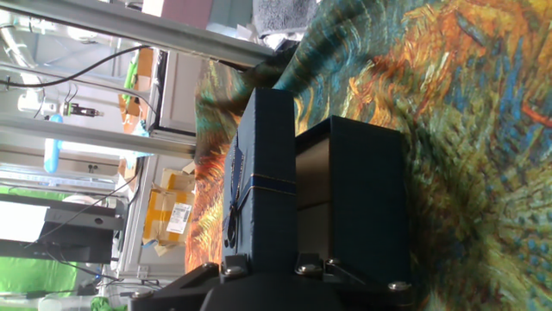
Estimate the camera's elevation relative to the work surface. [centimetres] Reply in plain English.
It's 23.7 centimeters up.
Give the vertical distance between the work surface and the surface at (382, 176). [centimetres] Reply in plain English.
Its height is 2.1 centimeters.
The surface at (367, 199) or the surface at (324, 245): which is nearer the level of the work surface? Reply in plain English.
It's the surface at (367, 199).
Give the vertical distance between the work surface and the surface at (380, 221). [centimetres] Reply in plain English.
Its height is 2.6 centimeters.
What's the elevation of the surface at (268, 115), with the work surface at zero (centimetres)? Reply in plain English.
It's 15.3 centimeters up.
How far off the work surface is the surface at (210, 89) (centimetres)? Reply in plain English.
Its height is 6.5 centimeters.
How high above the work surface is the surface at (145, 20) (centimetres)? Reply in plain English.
It's 19.8 centimeters up.
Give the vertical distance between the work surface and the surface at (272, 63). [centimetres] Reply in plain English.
It's 3.9 centimeters up.
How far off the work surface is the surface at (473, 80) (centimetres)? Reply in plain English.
It's 0.0 centimeters up.
